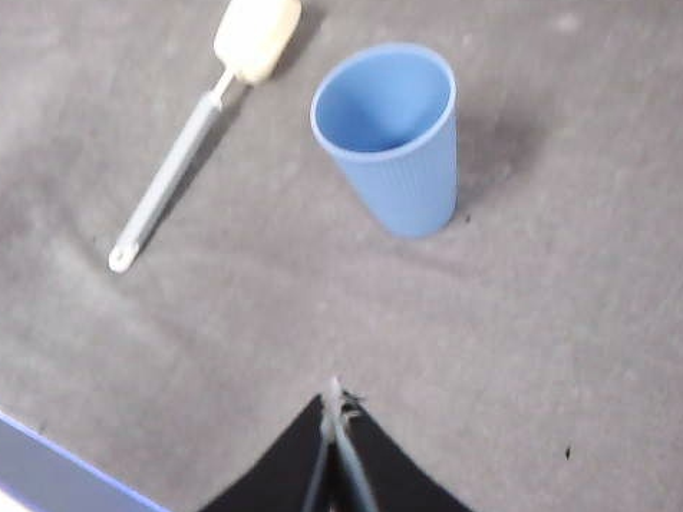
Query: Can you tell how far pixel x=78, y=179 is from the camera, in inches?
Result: About 22.6 in from the camera.
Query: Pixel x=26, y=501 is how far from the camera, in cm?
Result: Roughly 44.1 cm from the viewpoint.
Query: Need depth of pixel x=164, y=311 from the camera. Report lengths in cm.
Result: I'd say 47.9 cm.
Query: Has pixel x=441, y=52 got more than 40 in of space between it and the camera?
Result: No
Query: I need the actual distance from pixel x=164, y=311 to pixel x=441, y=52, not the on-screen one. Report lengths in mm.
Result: Around 295 mm, point to point.
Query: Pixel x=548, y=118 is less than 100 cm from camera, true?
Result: Yes
